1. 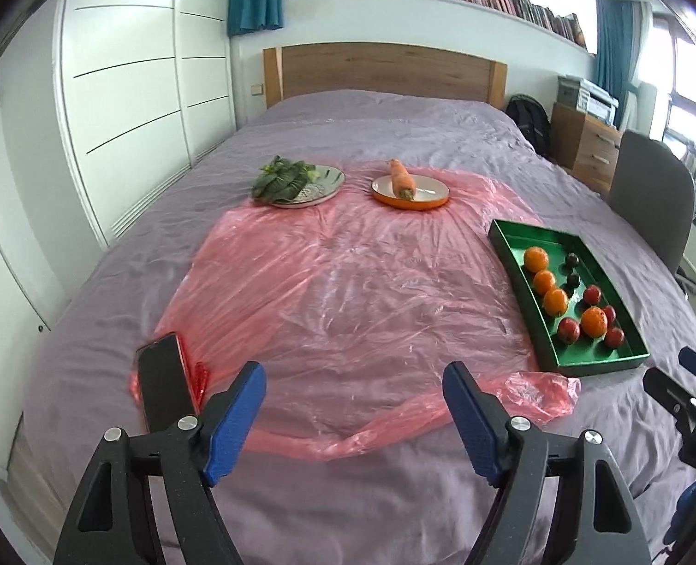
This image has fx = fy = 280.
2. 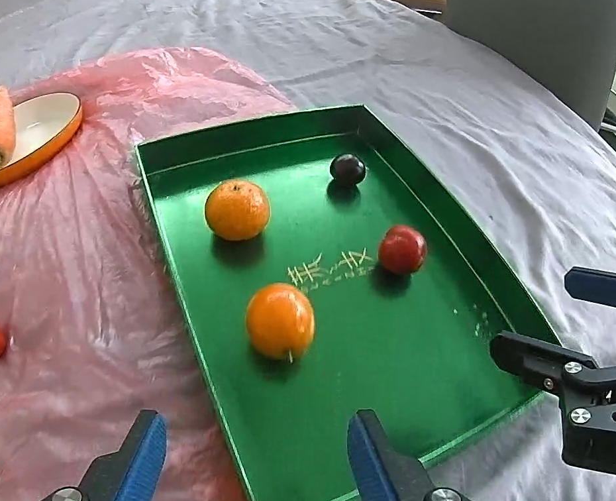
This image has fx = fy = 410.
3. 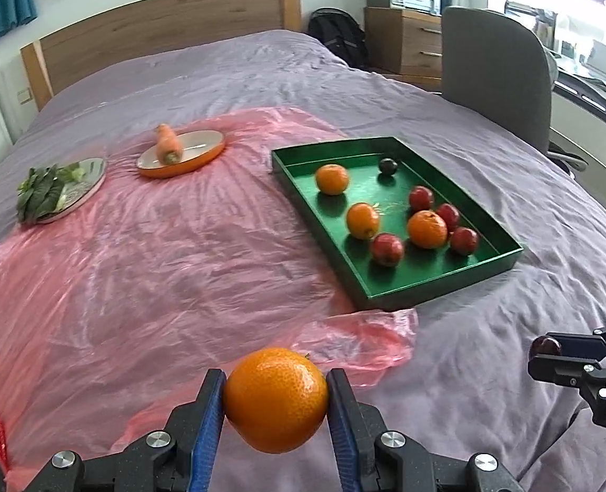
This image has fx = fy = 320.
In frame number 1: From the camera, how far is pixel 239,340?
roughly 30.7 centimeters
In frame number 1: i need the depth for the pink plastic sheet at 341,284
roughly 37.2 centimeters
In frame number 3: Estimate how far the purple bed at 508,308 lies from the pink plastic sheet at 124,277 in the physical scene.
roughly 41.4 centimeters
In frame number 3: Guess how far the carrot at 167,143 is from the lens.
roughly 50.9 centimeters
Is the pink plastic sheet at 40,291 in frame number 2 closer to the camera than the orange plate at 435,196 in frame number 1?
yep
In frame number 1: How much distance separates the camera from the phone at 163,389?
roughly 25.9 centimeters
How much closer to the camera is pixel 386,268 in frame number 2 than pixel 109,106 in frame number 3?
68.6 centimeters
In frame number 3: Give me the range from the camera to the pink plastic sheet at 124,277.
roughly 32.0 centimeters
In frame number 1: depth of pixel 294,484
roughly 19.9 centimeters
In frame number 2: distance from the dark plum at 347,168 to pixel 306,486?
roughly 23.8 centimeters
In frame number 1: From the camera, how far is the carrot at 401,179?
roughly 54.6 centimeters
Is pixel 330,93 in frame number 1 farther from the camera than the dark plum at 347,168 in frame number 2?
yep
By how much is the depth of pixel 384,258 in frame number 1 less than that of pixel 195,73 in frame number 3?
71.5 centimeters
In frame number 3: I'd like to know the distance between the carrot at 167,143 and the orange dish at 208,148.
roughly 7.8 centimeters
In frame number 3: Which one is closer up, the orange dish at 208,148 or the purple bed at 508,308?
the purple bed
